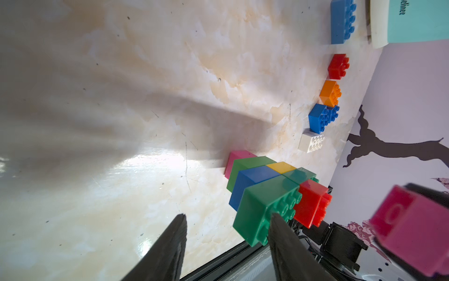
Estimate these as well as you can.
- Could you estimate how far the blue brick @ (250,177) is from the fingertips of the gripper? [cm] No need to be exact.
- 4 cm
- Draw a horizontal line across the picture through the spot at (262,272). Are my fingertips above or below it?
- above
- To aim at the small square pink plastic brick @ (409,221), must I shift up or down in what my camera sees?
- up
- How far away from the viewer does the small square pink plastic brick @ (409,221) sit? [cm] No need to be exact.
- 8 cm
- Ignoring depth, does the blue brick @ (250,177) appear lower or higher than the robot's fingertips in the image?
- higher
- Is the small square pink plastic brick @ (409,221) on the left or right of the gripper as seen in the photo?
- right
